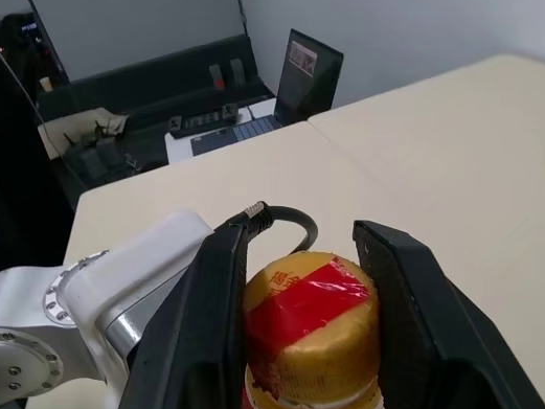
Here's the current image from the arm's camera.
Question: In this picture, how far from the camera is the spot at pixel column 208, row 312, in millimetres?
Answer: 64 millimetres.

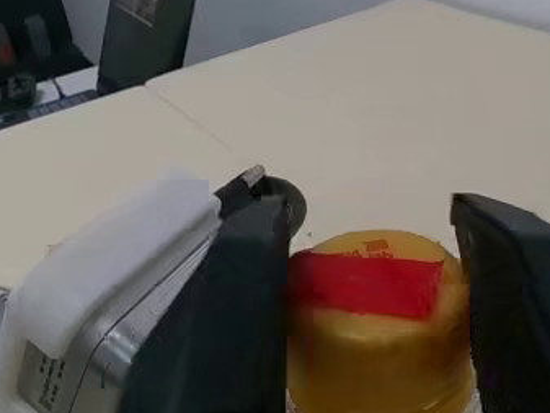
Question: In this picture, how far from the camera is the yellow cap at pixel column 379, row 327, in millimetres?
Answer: 85 millimetres.

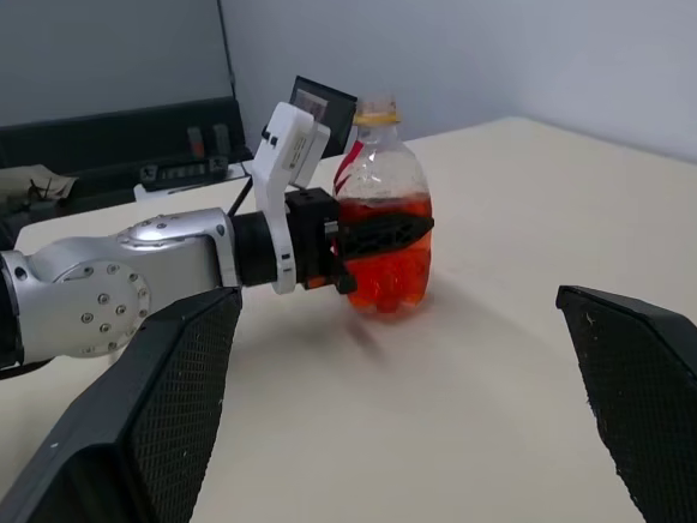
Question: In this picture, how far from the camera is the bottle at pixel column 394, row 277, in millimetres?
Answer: 345 millimetres.

